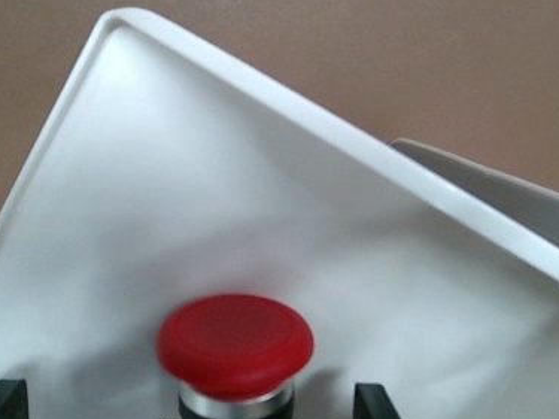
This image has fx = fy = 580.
Could you estimate how far the red-capped button is from the camera? [cm] Digits only. 14.2
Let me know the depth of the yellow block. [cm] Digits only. No yellow block visible
Out of the spot at pixel [275, 249] and the spot at pixel [169, 27], which is closer in? spot at pixel [169, 27]
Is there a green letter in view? No
